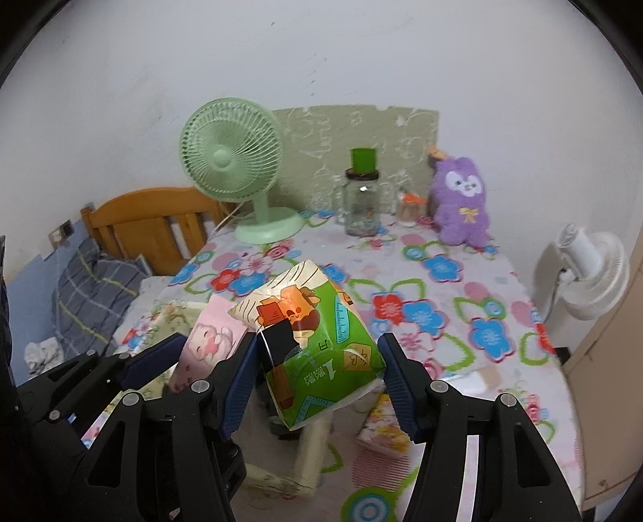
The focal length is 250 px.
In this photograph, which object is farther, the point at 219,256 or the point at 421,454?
the point at 219,256

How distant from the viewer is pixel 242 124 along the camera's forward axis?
0.346 meters

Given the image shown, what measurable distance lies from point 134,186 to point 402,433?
3.392 feet

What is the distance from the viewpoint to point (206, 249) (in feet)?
1.765

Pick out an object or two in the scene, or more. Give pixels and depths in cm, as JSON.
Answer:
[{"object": "small printed pack", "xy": [381, 430], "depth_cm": 19.5}, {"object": "pink pack", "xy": [209, 341], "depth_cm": 13.7}]

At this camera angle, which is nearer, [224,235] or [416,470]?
[416,470]

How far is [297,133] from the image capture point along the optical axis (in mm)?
538

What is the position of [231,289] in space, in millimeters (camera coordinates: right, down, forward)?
(-154, 25, 414)

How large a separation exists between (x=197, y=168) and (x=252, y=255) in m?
0.214

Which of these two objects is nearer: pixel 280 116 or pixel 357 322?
pixel 357 322

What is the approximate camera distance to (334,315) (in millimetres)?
116

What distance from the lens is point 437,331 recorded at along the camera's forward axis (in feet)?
1.012

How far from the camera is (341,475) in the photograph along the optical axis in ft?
0.584

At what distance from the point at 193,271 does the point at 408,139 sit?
0.571 meters

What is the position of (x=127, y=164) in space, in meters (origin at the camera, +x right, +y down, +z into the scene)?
(-0.707, -0.408, 0.638)

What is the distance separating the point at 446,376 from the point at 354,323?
21.9cm

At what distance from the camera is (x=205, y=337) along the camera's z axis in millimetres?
139

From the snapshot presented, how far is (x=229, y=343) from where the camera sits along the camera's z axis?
135mm
